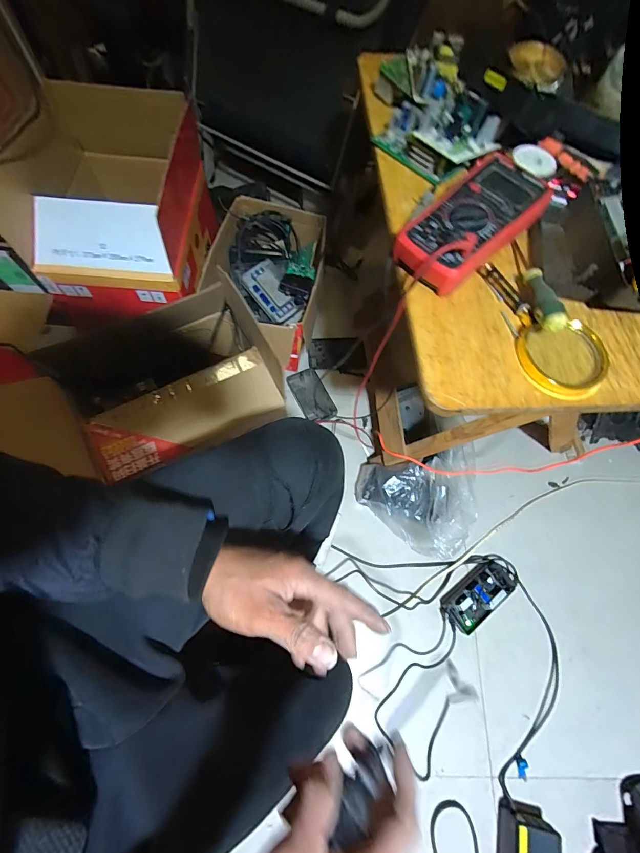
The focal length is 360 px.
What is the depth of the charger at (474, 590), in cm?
78.0
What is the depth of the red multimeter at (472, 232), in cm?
40.9
